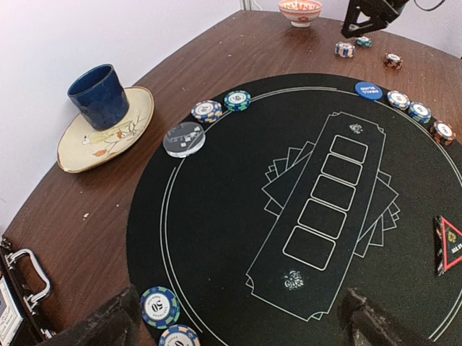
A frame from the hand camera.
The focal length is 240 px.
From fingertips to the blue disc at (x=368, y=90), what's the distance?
39 cm
